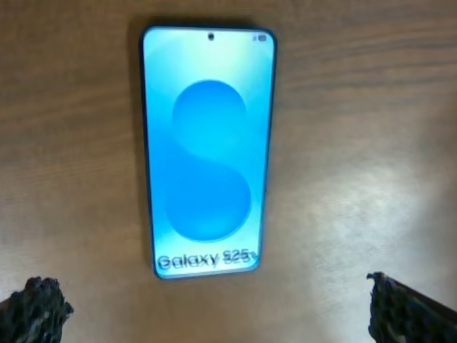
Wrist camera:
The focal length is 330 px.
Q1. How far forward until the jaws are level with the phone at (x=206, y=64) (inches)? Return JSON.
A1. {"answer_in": 4.6}

